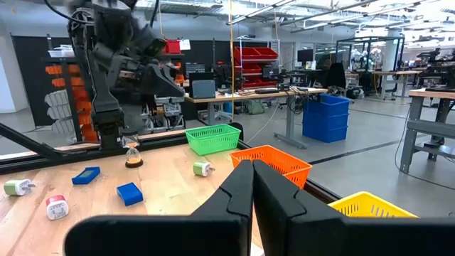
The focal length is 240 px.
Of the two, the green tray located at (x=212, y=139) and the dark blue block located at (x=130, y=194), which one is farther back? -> The green tray
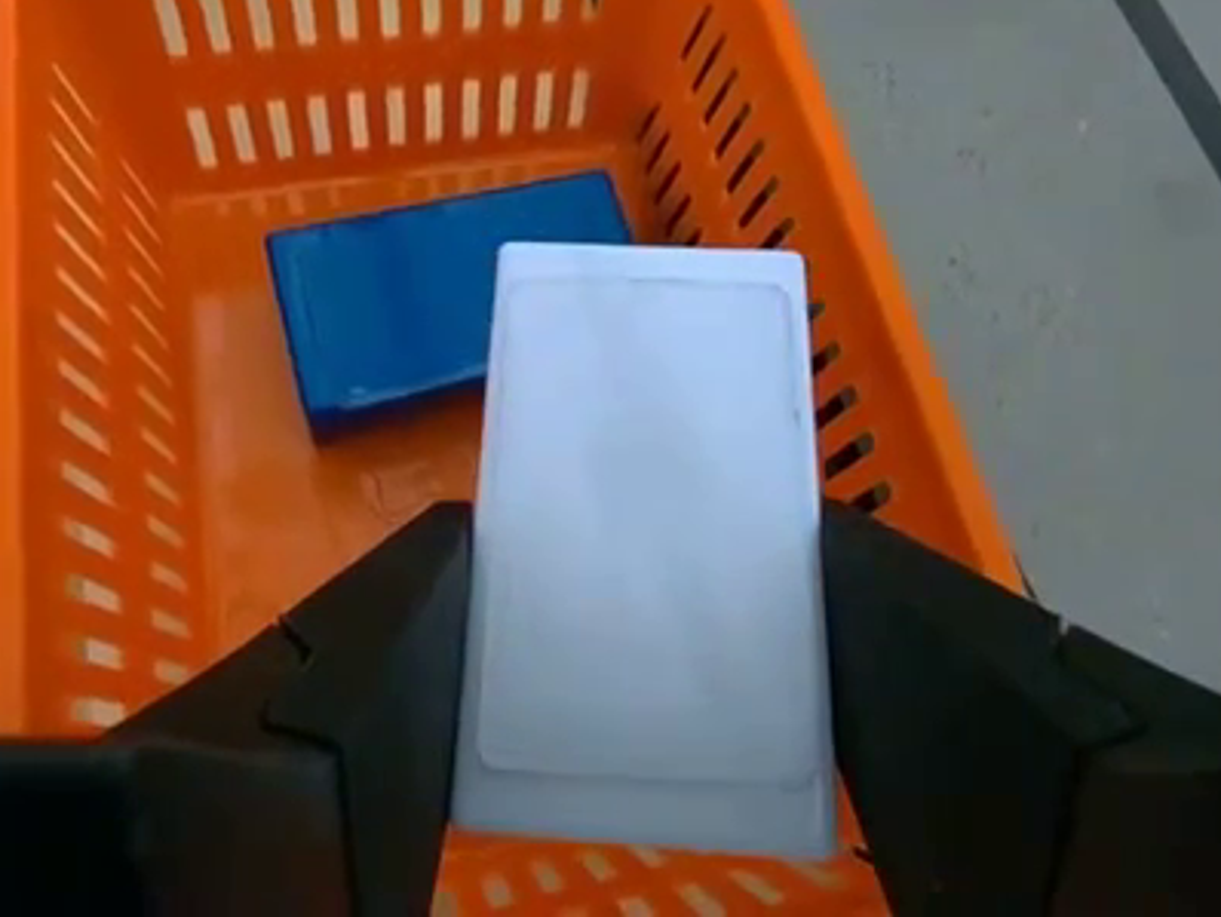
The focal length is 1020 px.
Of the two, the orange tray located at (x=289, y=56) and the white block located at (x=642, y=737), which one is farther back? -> The orange tray
